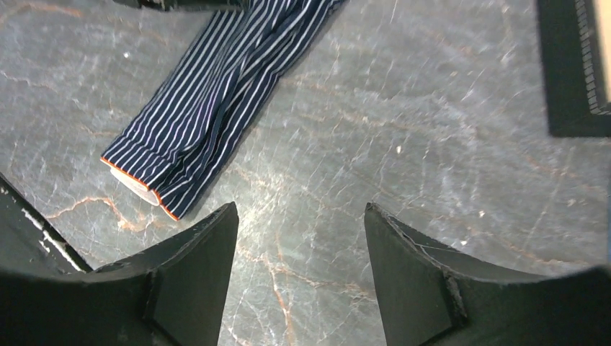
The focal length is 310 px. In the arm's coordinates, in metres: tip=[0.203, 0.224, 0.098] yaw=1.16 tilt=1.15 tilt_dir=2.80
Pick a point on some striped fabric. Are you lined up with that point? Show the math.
Striped fabric: at (171, 151)
Spot straight below the gripper: (320, 225)
Gap right in the image ~ -0.109 m
Gap up in the image ~ 0.056 m
Image right, in the arm's axes = (cos(yaw), sin(yaw)) = (cos(1.16), sin(1.16)) = (0.399, 0.917)
Image up, in the arm's axes = (-sin(yaw), cos(yaw)) = (-0.917, 0.399)
Move = gap right * image right + gap up * image up = -0.109 * (0.399, 0.917) + 0.056 * (-0.917, 0.399) = (-0.095, -0.078) m
New position = tip + move = (0.203, 0.224) + (-0.095, -0.078) = (0.108, 0.146) m
Distance to move = sqrt((-0.095)**2 + (-0.078)**2) = 0.123 m
Lined up (within 0.02 m)? 0.123 >= 0.02, so no
